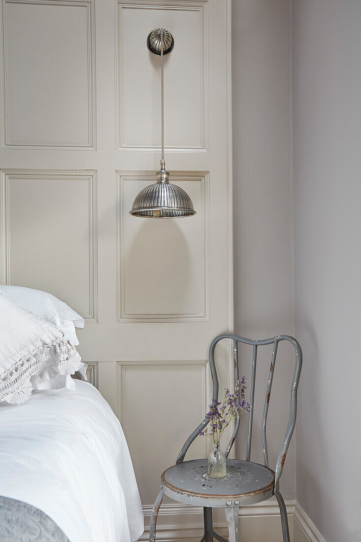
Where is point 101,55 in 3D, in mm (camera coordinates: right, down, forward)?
(-330, -894, 1778)

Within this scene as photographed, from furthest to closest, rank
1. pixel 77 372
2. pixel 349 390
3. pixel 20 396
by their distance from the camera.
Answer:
pixel 77 372
pixel 349 390
pixel 20 396

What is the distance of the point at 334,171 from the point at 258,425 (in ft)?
3.71

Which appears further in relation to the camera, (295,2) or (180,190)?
(295,2)

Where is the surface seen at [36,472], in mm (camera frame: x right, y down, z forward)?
(-268, 375, 797)

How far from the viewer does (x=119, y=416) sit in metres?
1.76

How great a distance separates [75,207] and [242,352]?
37.9 inches

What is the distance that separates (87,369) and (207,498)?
707 mm

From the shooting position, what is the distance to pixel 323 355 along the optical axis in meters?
1.60

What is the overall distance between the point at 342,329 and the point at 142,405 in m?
0.86

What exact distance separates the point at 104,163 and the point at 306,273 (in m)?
0.96

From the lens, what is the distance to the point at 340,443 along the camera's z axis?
1465mm

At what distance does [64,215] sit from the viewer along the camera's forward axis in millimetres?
1772

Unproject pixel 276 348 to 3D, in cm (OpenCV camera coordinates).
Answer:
(37, 30, 167)

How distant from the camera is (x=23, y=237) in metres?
1.75

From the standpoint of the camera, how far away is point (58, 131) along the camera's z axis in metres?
1.78

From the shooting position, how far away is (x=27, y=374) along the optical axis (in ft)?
3.91

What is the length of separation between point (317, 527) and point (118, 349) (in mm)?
1047

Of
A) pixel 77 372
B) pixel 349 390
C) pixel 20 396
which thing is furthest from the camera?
pixel 77 372

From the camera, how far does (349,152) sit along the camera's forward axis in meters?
1.38

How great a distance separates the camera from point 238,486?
1399 millimetres

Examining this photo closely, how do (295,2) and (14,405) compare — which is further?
(295,2)

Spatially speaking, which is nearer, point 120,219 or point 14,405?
point 14,405
